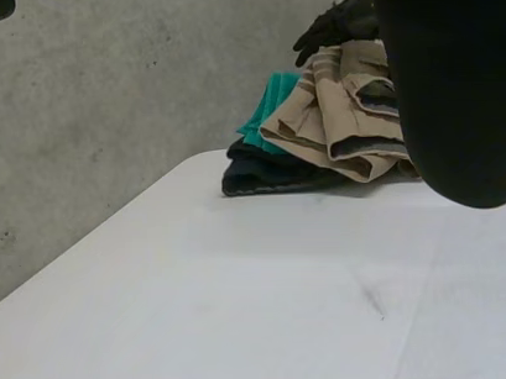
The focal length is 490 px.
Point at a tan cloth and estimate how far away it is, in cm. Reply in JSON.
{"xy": [337, 122], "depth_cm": 58.0}
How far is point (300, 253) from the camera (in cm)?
51.5
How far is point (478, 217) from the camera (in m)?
0.460
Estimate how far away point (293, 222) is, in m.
0.580
